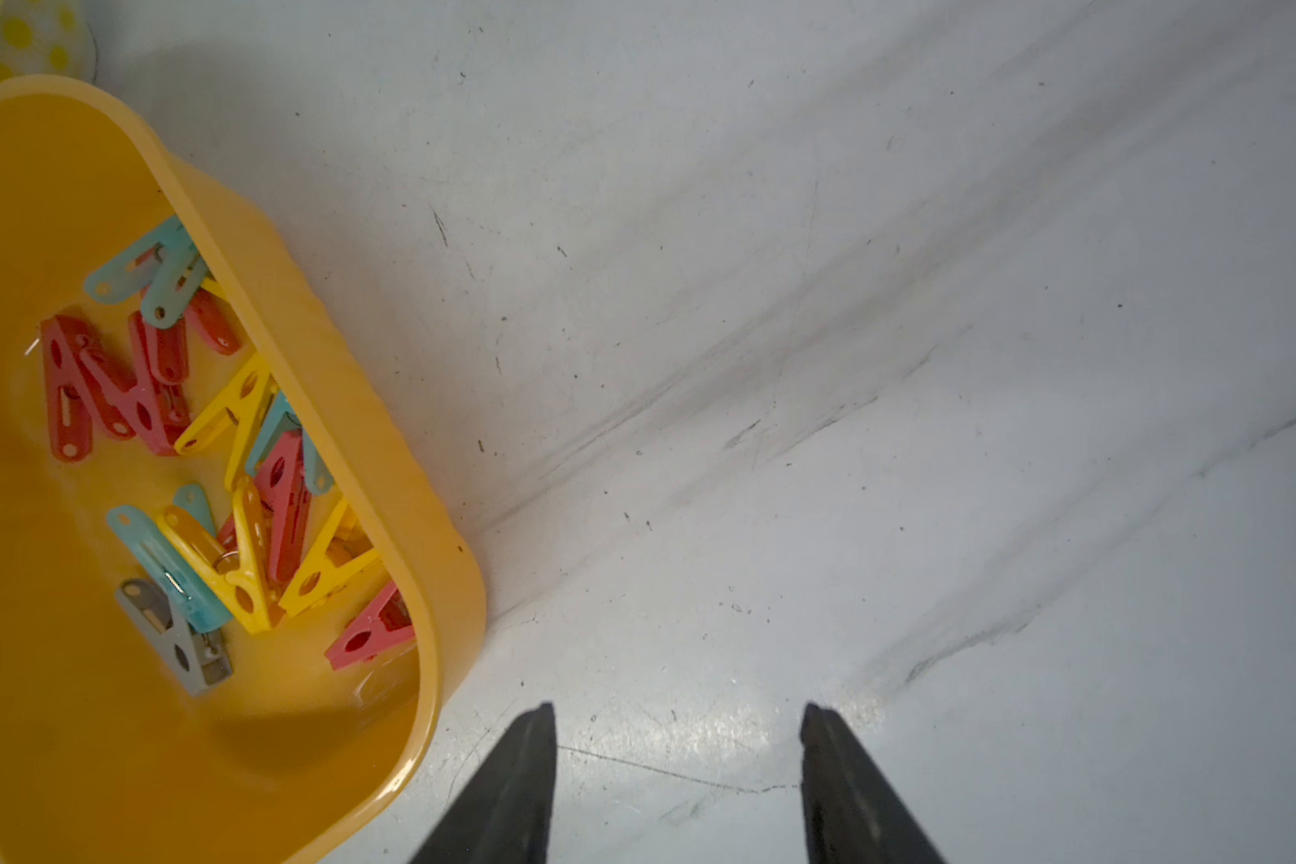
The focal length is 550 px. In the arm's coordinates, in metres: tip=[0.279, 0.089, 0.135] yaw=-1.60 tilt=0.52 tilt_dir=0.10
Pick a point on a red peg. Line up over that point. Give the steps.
Red peg: pixel (283, 481)
Spot straight below the gripper: (709, 585)
Offset right in the image ≈ -0.167 m
Offset up in the image ≈ 0.037 m
Image right, in the arm's axes = (cos(yaw), sin(yaw)) = (cos(-1.60), sin(-1.60)) = (-0.029, -1.000)
Image up, in the arm's axes = (-sin(yaw), cos(yaw)) = (1.000, -0.029)
Move = offset right × image right + offset up × image up = -0.167 × (-0.029, -1.000) + 0.037 × (1.000, -0.029) = (0.042, 0.166) m
New position = tip + move = (0.279, 0.089) + (0.042, 0.166) = (0.321, 0.255) m
Distance to move = √(0.042² + 0.166²) = 0.171 m
Lined up before moving (within 0.02 m)? 0.171 ≥ 0.02, so no
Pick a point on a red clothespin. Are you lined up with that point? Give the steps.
Red clothespin: pixel (76, 399)
Spot straight below the gripper: (709, 585)
Offset right in the image ≈ -0.270 m
Offset up in the image ≈ 0.068 m
Image right, in the arm's axes = (cos(yaw), sin(yaw)) = (cos(-1.60), sin(-1.60)) = (-0.029, -1.000)
Image up, in the arm's axes = (-sin(yaw), cos(yaw)) = (1.000, -0.029)
Move = offset right × image right + offset up × image up = -0.270 × (-0.029, -1.000) + 0.068 × (1.000, -0.029) = (0.076, 0.268) m
New position = tip + move = (0.279, 0.089) + (0.076, 0.268) = (0.355, 0.357) m
Distance to move = √(0.076² + 0.268²) = 0.279 m
Lined up (within 0.02 m)? 0.279 ≥ 0.02, so no
